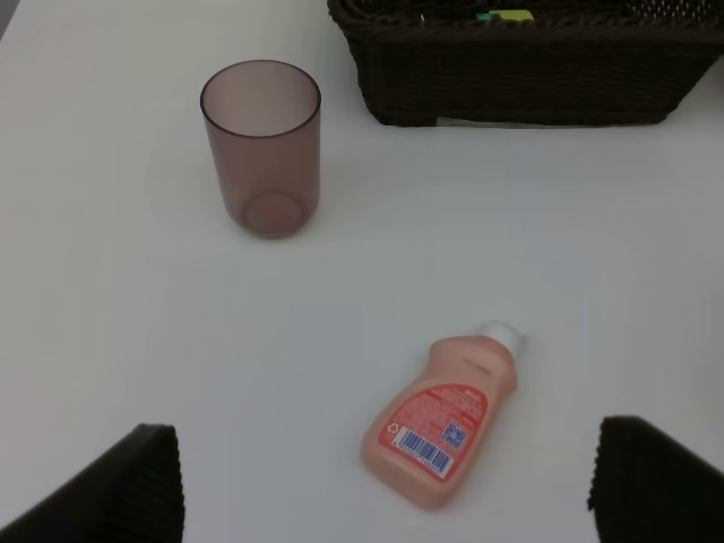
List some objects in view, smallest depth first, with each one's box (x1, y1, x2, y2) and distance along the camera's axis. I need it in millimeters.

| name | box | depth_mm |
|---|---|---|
| pink plastic bottle | [362, 322, 523, 509] | 355 |
| translucent pink cup | [200, 60, 321, 238] | 445 |
| dark brown wicker basket | [328, 0, 724, 126] | 470 |

